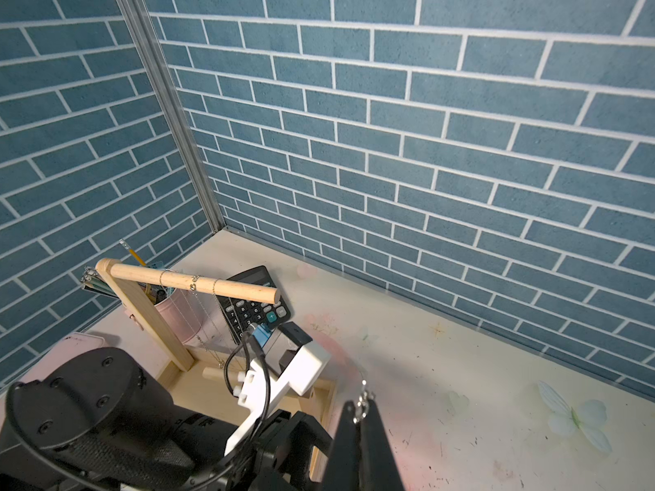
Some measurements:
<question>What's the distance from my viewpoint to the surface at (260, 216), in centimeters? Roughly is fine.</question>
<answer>About 78 centimeters</answer>
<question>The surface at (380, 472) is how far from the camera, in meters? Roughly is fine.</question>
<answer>About 0.06 meters</answer>
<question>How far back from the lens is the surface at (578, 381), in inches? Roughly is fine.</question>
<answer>About 18 inches</answer>
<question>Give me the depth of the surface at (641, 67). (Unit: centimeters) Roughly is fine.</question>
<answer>About 27 centimeters</answer>
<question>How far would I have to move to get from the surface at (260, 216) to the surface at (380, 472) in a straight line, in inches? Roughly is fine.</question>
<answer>About 30 inches</answer>
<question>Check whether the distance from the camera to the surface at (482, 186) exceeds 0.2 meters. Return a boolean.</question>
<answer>True</answer>
